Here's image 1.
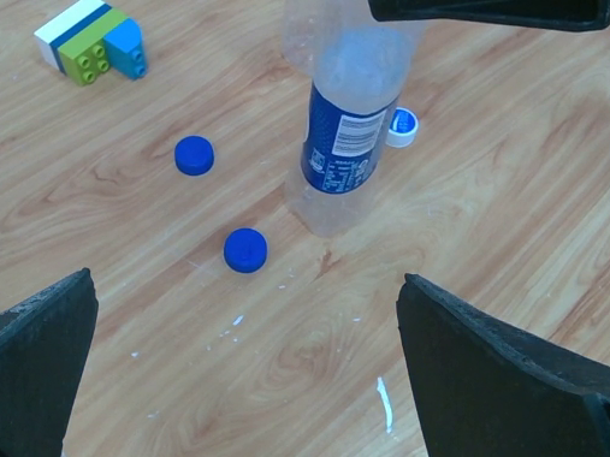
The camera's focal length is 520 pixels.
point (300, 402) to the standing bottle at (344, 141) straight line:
6.4 inches
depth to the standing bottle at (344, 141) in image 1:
11.0 inches
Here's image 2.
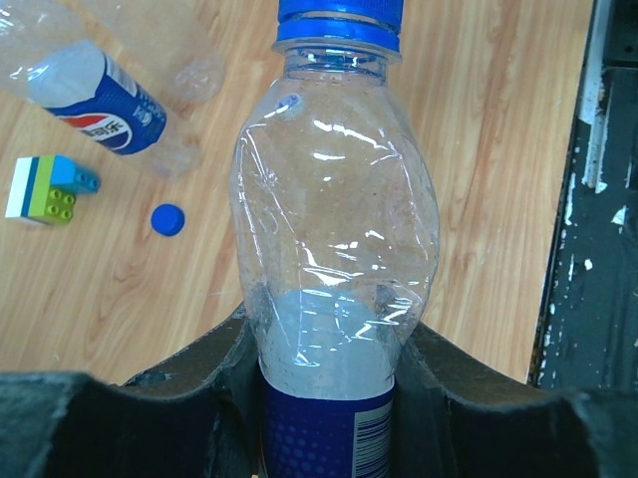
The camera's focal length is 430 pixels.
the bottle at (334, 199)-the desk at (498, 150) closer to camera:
the bottle
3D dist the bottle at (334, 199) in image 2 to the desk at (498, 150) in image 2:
12.0 inches
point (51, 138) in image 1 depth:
15.5 inches
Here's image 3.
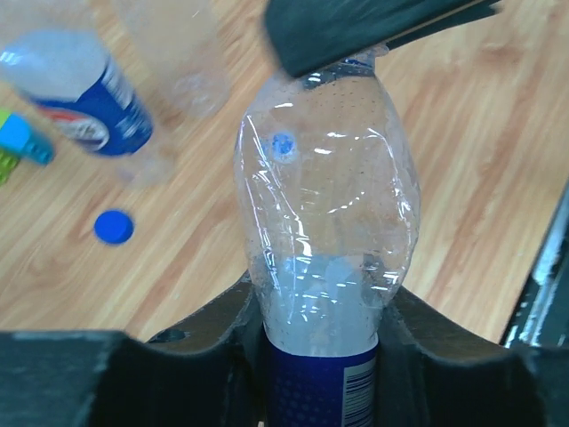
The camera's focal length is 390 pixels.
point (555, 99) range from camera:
14.5 inches
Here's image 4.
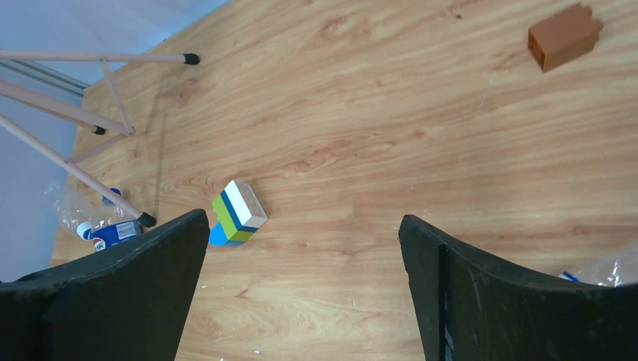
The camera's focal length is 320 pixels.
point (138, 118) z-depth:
26.0 inches
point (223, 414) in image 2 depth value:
2.5 inches
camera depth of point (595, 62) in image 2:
13.8 inches
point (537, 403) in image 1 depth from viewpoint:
3.3 inches
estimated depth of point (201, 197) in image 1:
15.1 inches
